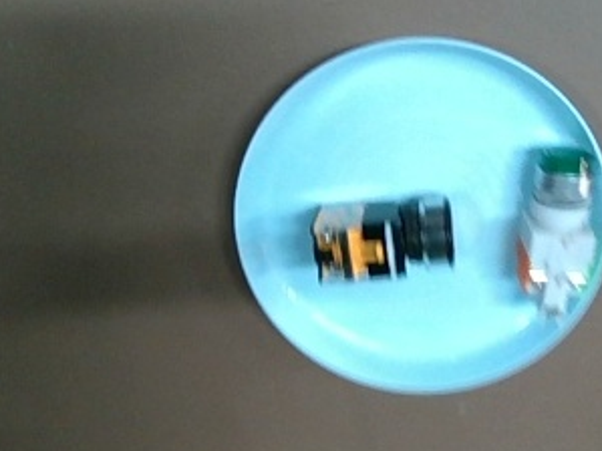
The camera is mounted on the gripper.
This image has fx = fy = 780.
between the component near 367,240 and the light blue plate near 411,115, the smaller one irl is the component.
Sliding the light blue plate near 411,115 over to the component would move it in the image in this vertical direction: down.
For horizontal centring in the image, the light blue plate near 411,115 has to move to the left.
